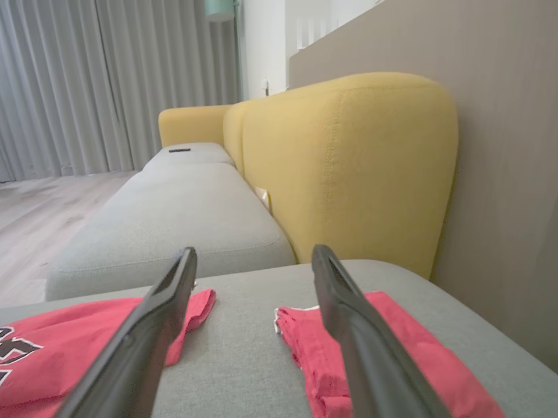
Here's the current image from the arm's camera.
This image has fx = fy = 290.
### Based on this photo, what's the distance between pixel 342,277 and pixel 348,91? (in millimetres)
approx. 535 millimetres

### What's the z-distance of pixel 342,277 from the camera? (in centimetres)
approx. 9.7 centimetres

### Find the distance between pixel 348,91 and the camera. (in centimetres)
approx. 56.3 centimetres

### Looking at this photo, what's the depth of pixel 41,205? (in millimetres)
approx. 2136 millimetres

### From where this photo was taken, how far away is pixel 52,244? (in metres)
approx. 1.423 metres

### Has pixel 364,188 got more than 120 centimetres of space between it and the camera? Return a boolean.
false

